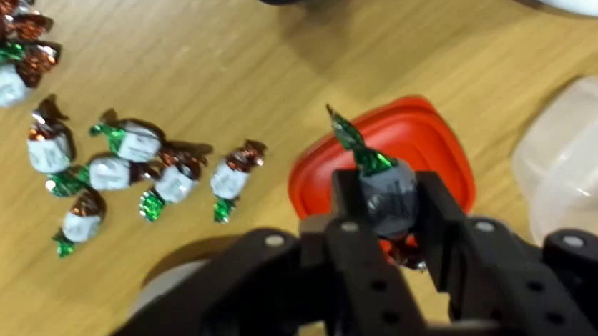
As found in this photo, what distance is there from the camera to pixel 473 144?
1.149 ft

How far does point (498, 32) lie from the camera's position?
0.309 metres

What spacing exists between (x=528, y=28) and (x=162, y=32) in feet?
0.696

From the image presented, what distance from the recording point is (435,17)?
0.299m

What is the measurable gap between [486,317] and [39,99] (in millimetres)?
265

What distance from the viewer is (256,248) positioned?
0.117 meters

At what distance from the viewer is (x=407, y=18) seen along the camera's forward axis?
29.8 cm

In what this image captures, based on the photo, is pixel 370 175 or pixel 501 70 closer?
pixel 370 175

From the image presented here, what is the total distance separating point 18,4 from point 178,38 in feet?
0.257

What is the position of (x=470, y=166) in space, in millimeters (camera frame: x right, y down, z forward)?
(116, -1, 359)

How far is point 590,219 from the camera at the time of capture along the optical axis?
391mm

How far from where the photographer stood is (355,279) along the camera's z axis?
0.100 metres

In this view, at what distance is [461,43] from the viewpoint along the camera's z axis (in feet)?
1.016

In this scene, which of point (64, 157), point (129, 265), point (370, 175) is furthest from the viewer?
point (129, 265)

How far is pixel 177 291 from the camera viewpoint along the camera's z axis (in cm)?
10.3

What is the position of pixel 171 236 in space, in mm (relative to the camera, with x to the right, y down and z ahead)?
(-87, 47, 357)

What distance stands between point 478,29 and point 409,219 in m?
0.185

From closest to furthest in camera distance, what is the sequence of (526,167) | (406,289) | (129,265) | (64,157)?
(406,289), (64,157), (526,167), (129,265)

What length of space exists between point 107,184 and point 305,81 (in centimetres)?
13.3

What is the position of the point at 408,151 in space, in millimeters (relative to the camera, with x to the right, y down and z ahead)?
(69, -11, 333)

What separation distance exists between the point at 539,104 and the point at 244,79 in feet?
0.627

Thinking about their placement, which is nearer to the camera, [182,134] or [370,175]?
[370,175]
